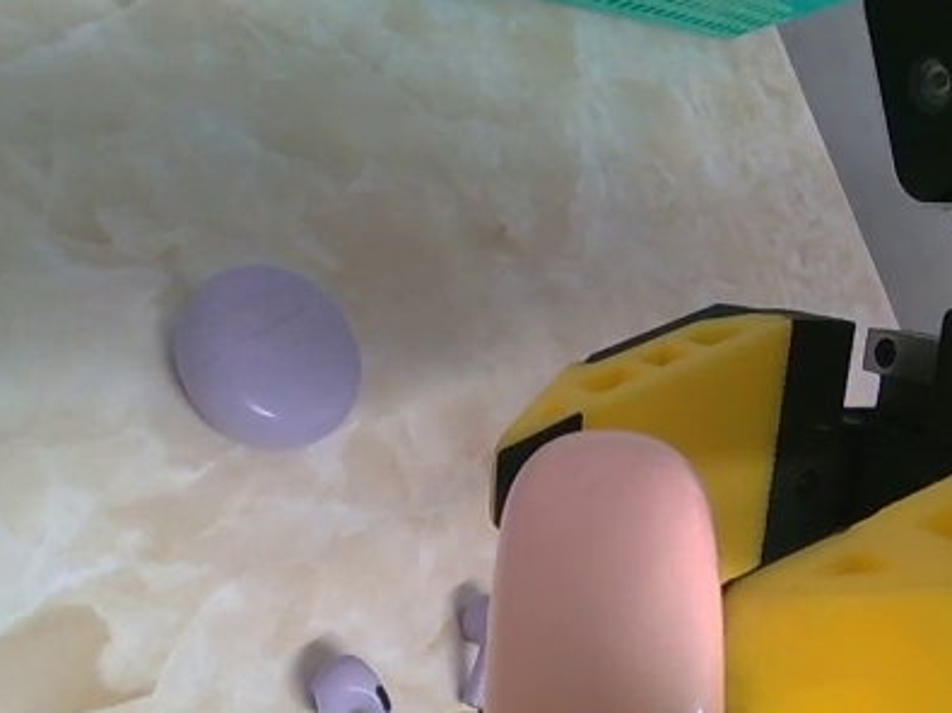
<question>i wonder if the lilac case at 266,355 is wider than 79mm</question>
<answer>Nope.</answer>
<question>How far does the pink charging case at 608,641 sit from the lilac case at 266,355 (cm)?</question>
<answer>18.8cm.</answer>
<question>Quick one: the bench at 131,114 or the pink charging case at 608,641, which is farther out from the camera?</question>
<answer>The bench.</answer>
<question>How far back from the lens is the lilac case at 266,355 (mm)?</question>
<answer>237mm.</answer>
